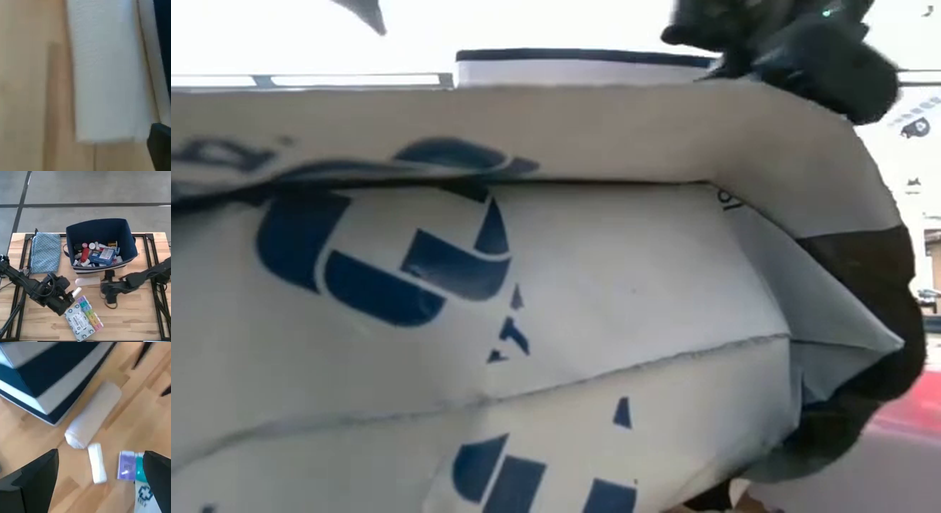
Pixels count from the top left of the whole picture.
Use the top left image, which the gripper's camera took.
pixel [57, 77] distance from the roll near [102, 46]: 0.050 m
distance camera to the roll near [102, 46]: 0.194 m
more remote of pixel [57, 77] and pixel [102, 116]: pixel [57, 77]
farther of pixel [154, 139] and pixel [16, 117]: pixel [16, 117]
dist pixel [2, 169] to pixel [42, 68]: 0.087 m
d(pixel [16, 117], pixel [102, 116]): 0.067 m
